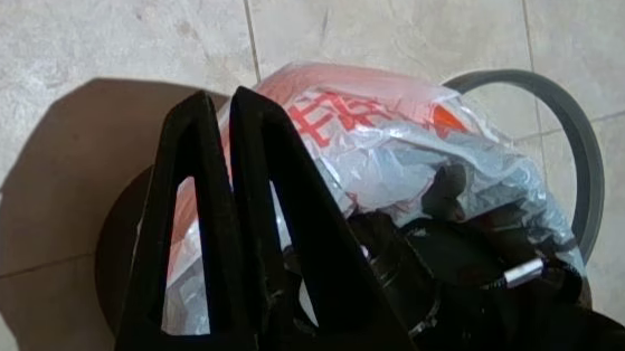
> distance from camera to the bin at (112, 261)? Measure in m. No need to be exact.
0.57 meters or so.
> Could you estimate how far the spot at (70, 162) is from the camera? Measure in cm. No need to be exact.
Somewhere near 56 centimeters.
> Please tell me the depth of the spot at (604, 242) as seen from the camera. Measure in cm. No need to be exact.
Its depth is about 86 centimeters.
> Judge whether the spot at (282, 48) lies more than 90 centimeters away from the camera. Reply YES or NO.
NO
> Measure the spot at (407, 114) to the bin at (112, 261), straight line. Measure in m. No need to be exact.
It's about 0.31 meters.
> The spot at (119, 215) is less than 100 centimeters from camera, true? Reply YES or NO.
YES
